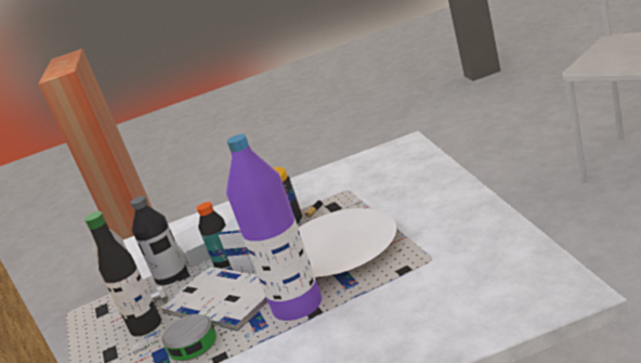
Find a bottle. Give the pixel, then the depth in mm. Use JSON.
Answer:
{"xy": [212, 233], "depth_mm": 1380}

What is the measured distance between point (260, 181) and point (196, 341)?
0.283 m

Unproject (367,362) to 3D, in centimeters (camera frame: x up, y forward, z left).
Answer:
(-25.9, 104.1, -6.7)

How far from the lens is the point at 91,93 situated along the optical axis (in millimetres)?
2800

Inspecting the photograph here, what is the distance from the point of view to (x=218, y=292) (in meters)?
1.312

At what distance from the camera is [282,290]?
1163 millimetres

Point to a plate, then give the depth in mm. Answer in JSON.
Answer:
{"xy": [347, 238], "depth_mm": 1368}

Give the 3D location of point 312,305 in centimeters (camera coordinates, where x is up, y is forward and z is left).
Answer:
(-20.2, 118.9, 1.3)

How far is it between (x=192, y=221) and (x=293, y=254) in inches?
22.25

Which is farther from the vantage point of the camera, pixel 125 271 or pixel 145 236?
pixel 145 236

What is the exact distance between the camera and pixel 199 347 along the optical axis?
1162 mm

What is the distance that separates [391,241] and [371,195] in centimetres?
24.4

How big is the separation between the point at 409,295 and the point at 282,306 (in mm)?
206

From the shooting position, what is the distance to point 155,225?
137.3 centimetres

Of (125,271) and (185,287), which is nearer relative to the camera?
(125,271)

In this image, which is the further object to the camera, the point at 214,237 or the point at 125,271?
the point at 214,237

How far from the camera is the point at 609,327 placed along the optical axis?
2138 millimetres

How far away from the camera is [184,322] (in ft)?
3.965

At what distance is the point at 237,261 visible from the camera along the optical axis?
4.485ft
